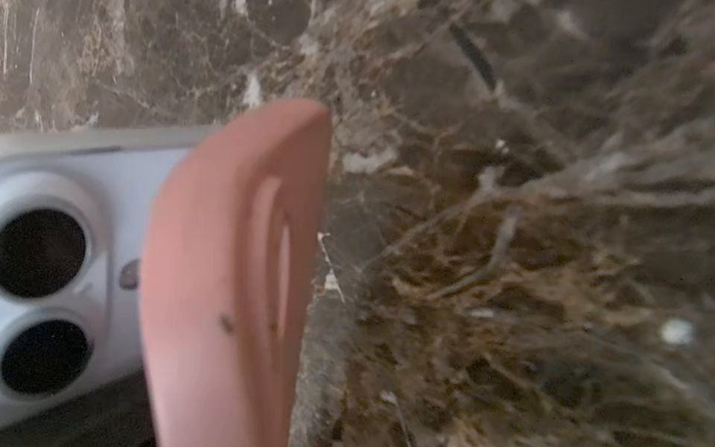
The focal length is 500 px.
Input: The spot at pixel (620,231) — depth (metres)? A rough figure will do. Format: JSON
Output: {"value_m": 0.10}
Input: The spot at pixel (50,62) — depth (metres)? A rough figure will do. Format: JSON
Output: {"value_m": 0.25}
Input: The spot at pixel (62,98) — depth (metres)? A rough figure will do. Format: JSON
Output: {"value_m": 0.24}
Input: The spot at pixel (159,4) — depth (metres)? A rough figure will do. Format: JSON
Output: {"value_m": 0.18}
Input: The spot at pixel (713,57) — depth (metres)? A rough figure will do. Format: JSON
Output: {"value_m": 0.09}
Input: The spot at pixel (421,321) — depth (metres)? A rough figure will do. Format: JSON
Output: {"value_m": 0.12}
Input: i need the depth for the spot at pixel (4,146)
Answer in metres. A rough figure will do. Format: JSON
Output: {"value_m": 0.06}
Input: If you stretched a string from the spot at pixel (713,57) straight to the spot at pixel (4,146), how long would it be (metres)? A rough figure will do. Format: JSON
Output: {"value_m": 0.10}
